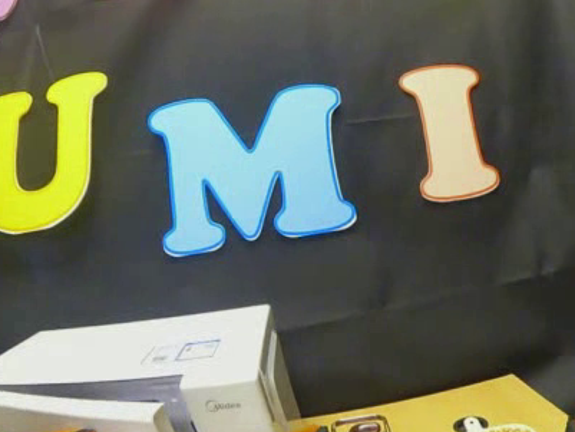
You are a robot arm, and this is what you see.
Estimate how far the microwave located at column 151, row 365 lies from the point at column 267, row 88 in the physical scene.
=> My estimate is 57.7 cm.
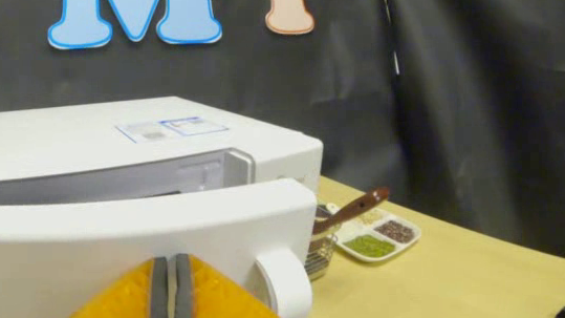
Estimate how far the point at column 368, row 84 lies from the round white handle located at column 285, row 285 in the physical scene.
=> My estimate is 98.6 cm.
